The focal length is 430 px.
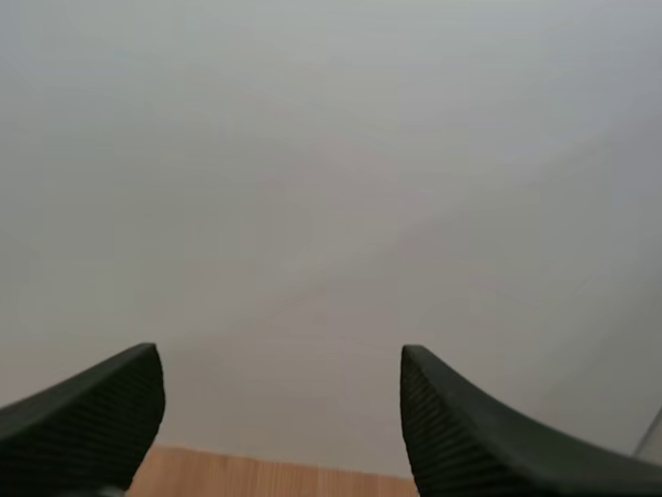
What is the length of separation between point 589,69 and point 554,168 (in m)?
0.10

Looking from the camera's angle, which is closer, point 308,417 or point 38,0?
point 38,0

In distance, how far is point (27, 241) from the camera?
51.3 cm

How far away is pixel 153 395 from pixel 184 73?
0.39 m

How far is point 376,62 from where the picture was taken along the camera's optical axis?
1.328 ft

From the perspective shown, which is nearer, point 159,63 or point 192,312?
point 159,63

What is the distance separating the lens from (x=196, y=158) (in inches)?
17.97

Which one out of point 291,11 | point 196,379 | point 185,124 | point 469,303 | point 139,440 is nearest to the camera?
point 139,440

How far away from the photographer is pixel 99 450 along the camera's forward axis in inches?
3.43

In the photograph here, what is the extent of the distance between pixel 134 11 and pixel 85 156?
0.531 ft

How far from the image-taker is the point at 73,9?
15.53 inches

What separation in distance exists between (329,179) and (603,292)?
1.184 ft

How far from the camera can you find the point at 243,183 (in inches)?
18.43

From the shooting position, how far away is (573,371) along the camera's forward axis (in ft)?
1.91

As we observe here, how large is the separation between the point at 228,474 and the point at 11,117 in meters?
0.65

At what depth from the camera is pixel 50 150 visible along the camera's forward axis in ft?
1.50

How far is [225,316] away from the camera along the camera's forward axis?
0.56 metres

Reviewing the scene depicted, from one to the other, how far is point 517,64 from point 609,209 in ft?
0.64

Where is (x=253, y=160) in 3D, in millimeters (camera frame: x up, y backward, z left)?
(94, -455, 82)

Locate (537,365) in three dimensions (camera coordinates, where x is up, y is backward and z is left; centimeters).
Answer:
(-15.9, -58.0, -27.9)

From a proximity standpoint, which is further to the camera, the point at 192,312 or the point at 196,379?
the point at 196,379

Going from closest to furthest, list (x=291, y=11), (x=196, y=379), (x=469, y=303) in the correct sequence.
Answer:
(x=291, y=11) < (x=469, y=303) < (x=196, y=379)

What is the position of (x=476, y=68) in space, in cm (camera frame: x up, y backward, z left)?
(17.1, -40.4, -13.8)
